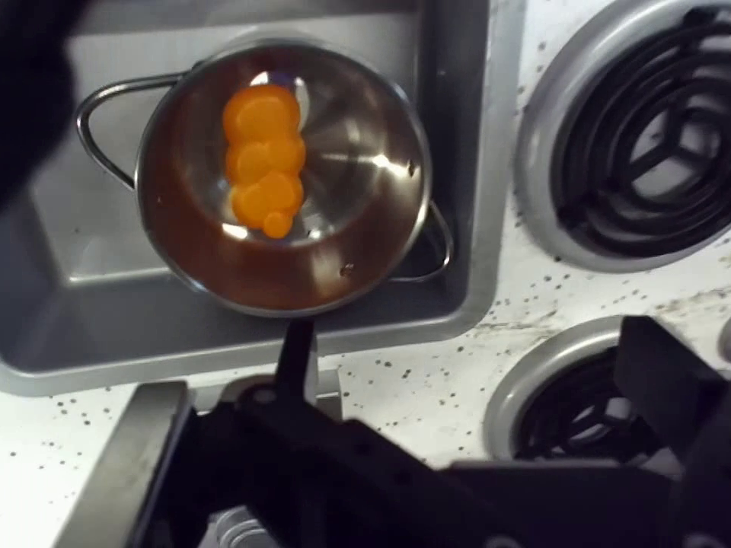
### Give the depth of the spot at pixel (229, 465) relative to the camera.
That's 11.3 cm.

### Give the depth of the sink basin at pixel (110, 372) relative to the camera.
That's 27.0 cm.

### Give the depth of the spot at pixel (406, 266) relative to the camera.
That's 27.5 cm.

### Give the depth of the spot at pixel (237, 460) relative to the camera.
That's 11.3 cm.

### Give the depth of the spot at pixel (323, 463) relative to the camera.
That's 8.8 cm.

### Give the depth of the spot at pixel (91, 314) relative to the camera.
That's 28.1 cm.

